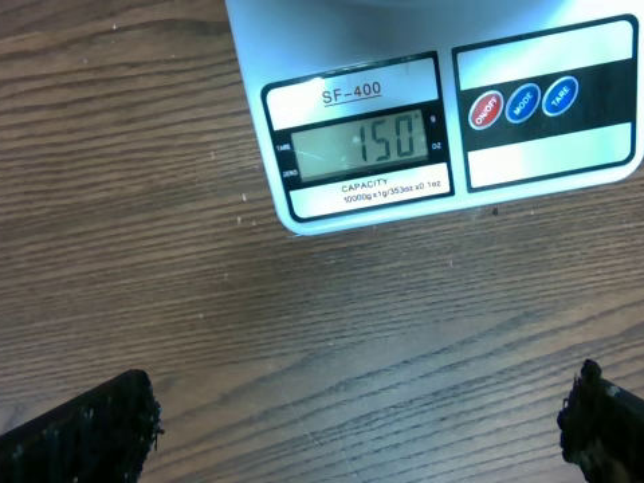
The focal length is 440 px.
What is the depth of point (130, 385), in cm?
8.7
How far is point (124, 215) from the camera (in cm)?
19.9
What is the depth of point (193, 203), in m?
0.197
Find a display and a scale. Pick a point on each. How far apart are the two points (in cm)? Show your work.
Display: pixel (369, 142), depth: about 17.3 cm
Scale: pixel (440, 106), depth: about 16.8 cm
Offset in the image plane: about 3.0 cm
Depth offset = 17.3 - 16.8 = 0.5 cm
Distance = sqrt(offset in the image plane^2 + depth offset^2) = sqrt(3.0^2 + 0.5^2) = 3.0 cm
